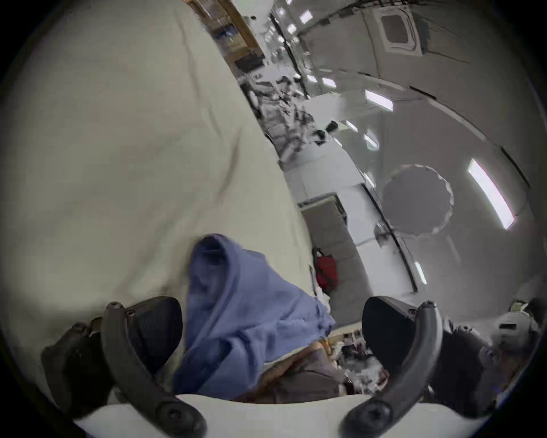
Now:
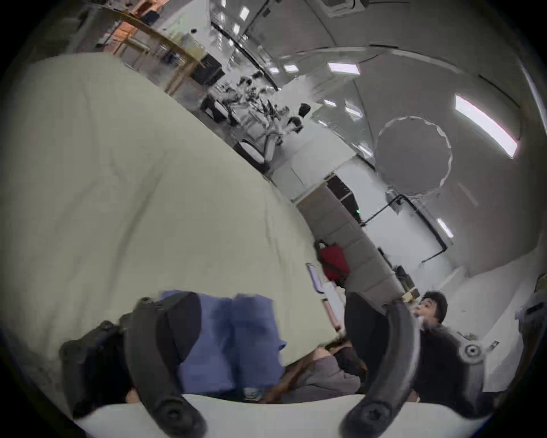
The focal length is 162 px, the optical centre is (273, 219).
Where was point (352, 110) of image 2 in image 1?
[371, 140]
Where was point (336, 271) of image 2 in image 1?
[327, 279]
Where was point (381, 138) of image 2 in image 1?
[395, 178]
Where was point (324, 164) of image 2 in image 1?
[331, 182]
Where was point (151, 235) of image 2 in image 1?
[237, 191]
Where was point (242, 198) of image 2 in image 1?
[277, 189]
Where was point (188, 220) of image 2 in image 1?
[255, 191]
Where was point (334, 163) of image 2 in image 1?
[341, 184]
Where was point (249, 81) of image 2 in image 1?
[288, 82]
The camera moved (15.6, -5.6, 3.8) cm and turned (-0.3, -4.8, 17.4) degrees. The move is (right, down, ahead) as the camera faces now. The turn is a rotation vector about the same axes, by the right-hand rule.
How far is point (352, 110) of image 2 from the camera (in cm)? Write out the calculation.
Same point in image 1: (371, 140)
Lens distortion: too large to triangulate
Depth by eye ≈ 623.7 cm
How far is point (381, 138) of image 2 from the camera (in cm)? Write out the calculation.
Same point in image 1: (395, 178)
Lens distortion: too large to triangulate
Depth by eye ≈ 131.1 cm
